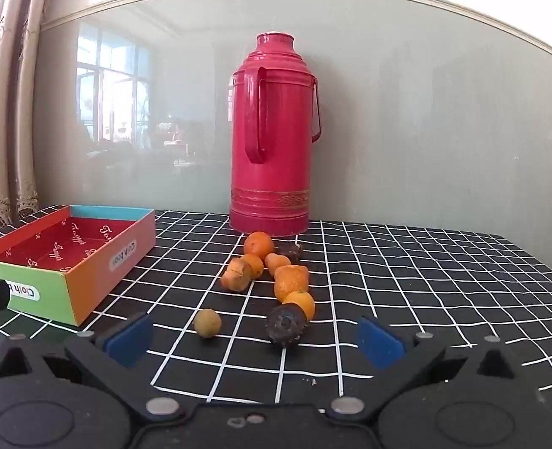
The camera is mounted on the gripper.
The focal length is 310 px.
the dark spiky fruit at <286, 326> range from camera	10 inches.
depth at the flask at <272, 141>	19 inches.
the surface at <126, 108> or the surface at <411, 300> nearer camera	The surface at <411, 300>.
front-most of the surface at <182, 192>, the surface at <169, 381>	The surface at <169, 381>.
